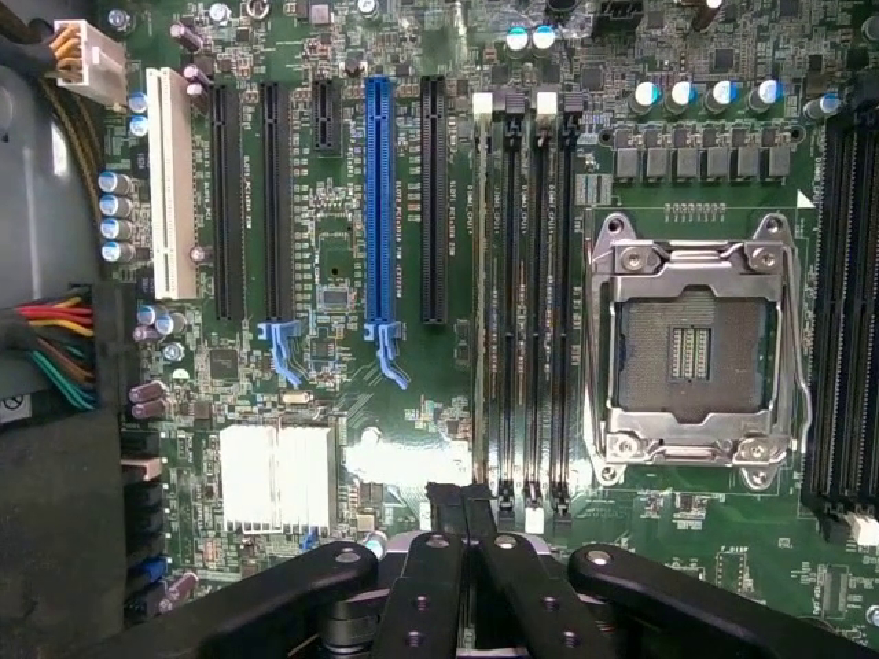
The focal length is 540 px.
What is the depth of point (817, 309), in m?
0.195
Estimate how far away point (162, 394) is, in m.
0.226
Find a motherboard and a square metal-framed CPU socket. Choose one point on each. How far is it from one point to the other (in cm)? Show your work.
Motherboard: at (514, 246), depth ≈ 20.4 cm
Square metal-framed CPU socket: at (697, 380), depth ≈ 20.1 cm
Difference across the image ≈ 8.5 cm
Depth difference = 20.4 - 20.1 = 0.3 cm
Total distance = sqrt(difference across the image^2 + depth difference^2) = sqrt(8.5^2 + 0.3^2) = 8.5 cm
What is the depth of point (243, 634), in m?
0.079
